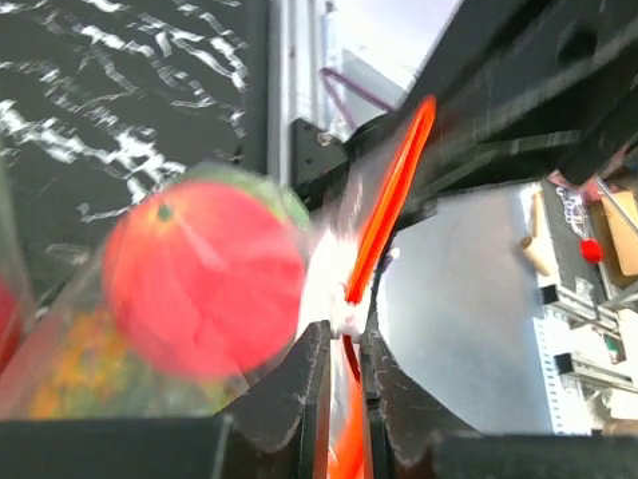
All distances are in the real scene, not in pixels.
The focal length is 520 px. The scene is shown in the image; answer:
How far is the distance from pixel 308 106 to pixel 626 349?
2.509ft

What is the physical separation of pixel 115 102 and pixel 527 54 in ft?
1.16

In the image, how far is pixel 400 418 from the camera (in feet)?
0.27

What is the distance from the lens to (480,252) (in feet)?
2.32

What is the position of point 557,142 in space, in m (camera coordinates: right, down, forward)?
(0.075, -0.031, 0.161)

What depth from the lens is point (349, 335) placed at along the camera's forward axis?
0.14m

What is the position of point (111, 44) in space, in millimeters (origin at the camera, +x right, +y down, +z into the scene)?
(-162, -152, 428)

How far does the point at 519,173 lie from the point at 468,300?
49.7cm

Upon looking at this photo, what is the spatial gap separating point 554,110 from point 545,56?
3.4 centimetres

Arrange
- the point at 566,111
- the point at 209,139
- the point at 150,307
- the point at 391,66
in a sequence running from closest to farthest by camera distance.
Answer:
the point at 566,111 → the point at 150,307 → the point at 209,139 → the point at 391,66

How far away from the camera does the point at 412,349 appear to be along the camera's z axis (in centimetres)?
53.5

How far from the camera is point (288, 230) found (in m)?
0.22

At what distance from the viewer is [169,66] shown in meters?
0.46

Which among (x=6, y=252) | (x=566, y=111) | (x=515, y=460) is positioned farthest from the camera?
(x=6, y=252)

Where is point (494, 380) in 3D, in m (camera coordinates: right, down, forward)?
(0.216, 0.174, 0.620)

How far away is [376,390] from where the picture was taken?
0.319 feet

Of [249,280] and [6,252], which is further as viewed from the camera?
[6,252]

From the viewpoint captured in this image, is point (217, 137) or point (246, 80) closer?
point (217, 137)

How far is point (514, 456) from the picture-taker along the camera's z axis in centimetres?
3.3

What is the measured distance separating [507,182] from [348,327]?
0.259 ft

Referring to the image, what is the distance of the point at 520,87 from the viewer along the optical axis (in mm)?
129

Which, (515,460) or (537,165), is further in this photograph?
(537,165)

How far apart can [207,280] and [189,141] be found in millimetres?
277
